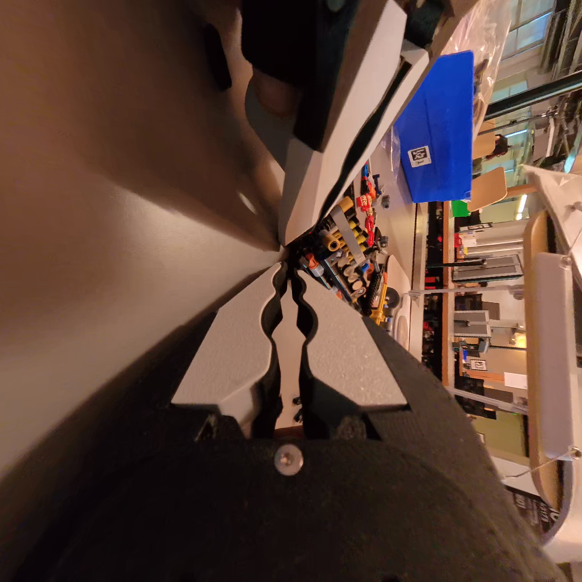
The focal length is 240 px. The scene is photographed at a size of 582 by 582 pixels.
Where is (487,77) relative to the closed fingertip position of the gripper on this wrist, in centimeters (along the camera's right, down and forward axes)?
(25.8, -26.6, 16.9)

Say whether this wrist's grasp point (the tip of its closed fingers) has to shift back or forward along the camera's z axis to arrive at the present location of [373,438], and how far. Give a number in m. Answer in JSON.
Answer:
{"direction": "back", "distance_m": 0.094}

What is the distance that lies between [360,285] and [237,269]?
0.097 m

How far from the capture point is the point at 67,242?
0.235 feet

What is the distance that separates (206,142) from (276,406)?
0.145m

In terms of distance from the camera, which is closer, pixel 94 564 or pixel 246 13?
pixel 94 564

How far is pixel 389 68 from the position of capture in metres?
0.085

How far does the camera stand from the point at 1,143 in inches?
2.43

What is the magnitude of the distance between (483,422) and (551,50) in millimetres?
6932

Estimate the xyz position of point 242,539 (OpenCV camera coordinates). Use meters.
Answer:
(-0.008, 0.040, 0.040)

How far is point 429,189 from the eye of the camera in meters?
0.482

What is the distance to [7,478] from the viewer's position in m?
0.061

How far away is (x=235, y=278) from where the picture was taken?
0.405ft

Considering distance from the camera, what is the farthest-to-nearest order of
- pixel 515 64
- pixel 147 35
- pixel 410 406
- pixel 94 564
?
pixel 515 64
pixel 147 35
pixel 410 406
pixel 94 564

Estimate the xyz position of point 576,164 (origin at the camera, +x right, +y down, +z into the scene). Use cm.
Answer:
(574.4, -253.8, 490.9)

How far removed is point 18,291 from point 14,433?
3.6 centimetres

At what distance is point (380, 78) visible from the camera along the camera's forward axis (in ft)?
0.280

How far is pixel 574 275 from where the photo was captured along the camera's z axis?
0.259 metres

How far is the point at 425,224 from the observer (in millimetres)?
695

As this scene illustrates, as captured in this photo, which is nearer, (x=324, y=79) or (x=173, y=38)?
(x=324, y=79)

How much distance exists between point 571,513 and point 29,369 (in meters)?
0.441

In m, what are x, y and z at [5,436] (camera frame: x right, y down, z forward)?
(-0.071, 0.036, 0.061)

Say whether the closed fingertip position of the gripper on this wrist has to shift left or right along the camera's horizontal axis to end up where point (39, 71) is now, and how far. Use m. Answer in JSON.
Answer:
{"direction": "left", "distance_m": 0.070}

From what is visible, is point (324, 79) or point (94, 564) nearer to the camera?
point (94, 564)

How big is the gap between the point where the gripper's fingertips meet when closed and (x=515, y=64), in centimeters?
792.0

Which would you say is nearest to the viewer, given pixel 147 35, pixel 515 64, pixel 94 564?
pixel 94 564

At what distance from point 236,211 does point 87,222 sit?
63 mm
